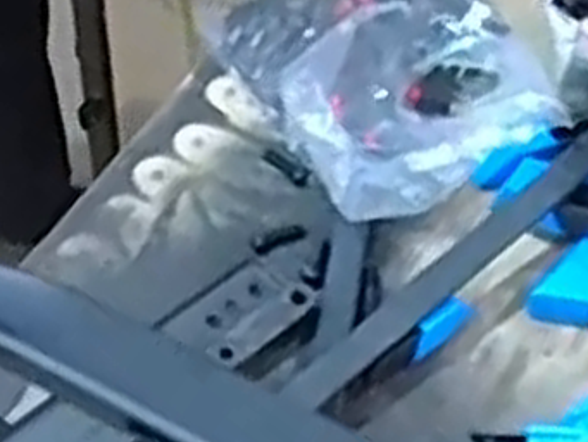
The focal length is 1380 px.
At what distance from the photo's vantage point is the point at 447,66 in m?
0.927

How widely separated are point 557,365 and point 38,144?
3.311ft

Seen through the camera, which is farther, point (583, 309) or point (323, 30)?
point (323, 30)

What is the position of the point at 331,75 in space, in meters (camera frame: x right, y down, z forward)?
(0.024, -0.092, 0.872)

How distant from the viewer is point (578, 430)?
724 mm

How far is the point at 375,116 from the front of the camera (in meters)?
0.877

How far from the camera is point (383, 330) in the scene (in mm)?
769

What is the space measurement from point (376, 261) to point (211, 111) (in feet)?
0.545

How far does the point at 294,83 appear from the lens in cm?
84.8

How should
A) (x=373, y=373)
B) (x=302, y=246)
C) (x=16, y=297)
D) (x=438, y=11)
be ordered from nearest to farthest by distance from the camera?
(x=16, y=297) < (x=373, y=373) < (x=302, y=246) < (x=438, y=11)

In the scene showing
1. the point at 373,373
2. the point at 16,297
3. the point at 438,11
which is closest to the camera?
the point at 16,297

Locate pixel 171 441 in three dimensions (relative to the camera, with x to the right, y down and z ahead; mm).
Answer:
(-35, 64, 402)

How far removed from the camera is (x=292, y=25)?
0.907 meters

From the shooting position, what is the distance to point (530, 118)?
32.60 inches

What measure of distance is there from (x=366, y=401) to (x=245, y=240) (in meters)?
0.131

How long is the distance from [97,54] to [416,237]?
1.842ft

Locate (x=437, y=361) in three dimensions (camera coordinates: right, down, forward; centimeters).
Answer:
(8.3, 8.2, 79.8)

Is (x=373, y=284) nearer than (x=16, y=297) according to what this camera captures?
No

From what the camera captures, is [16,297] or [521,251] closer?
[16,297]

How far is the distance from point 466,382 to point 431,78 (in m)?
0.233

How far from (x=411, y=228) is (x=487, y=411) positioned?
129mm

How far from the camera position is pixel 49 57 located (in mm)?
1627

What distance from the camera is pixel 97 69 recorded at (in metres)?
1.338
